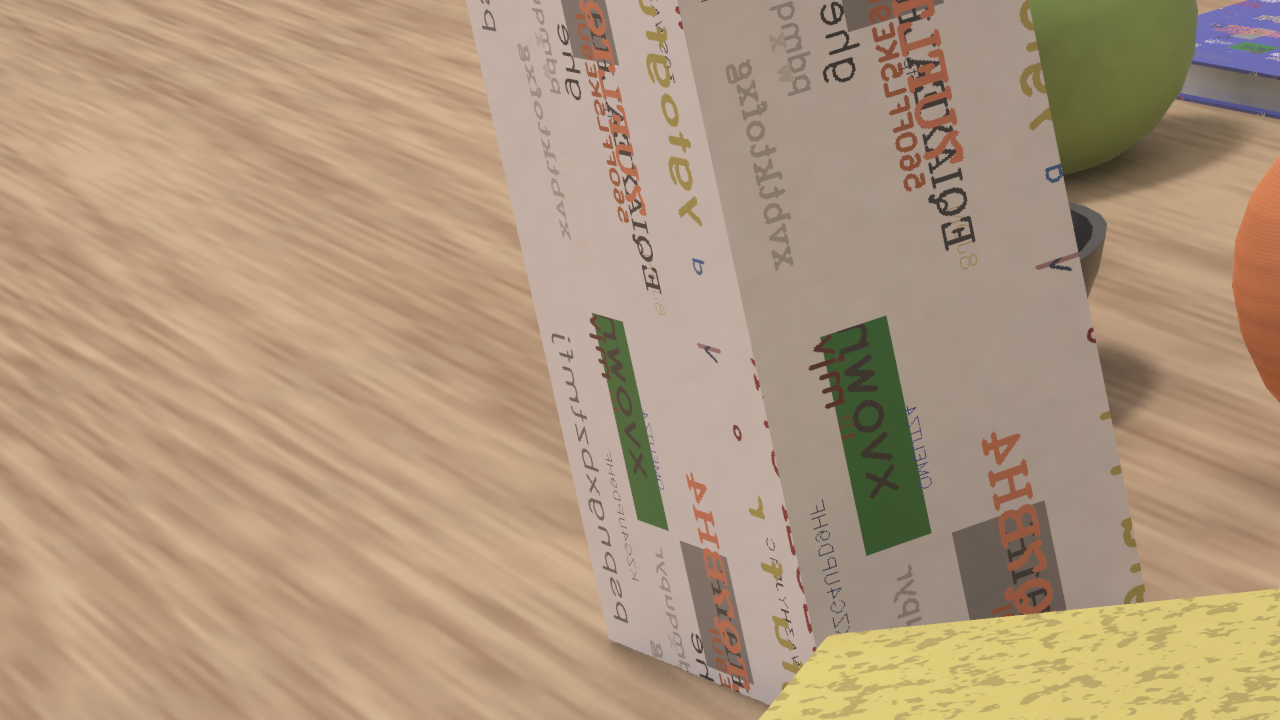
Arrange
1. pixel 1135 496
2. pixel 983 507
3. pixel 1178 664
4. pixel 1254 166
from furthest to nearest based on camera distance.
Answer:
pixel 1254 166 > pixel 1135 496 > pixel 983 507 > pixel 1178 664

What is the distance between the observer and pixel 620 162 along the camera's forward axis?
934 mm

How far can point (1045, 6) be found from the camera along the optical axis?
1.259 meters

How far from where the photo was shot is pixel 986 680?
2.748 feet

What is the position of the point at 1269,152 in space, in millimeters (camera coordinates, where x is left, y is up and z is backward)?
(-151, 50, -1280)

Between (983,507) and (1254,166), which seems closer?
(983,507)

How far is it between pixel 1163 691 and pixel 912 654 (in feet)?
0.188

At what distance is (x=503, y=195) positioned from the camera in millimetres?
1421

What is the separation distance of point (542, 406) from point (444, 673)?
7.46 inches

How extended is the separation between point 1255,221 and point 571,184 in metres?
0.131

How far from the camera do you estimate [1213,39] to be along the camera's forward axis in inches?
53.72

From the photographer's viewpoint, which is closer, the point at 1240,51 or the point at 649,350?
the point at 649,350

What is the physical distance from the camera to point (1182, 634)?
83.9cm

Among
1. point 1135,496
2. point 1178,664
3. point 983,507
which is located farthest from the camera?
point 1135,496

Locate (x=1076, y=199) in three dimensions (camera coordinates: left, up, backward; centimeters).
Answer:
(-10.4, 3.8, -127.6)

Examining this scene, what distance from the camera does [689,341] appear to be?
930 mm

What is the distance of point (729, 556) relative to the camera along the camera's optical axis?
3.090 feet

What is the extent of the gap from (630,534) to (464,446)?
195 millimetres

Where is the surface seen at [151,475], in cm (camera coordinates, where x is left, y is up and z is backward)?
(11.0, -2.6, -120.6)

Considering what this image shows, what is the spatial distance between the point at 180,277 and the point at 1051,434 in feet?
1.680

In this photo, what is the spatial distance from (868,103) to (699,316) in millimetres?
48

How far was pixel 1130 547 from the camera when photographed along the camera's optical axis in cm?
94.4

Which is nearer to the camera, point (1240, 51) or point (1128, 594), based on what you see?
point (1128, 594)
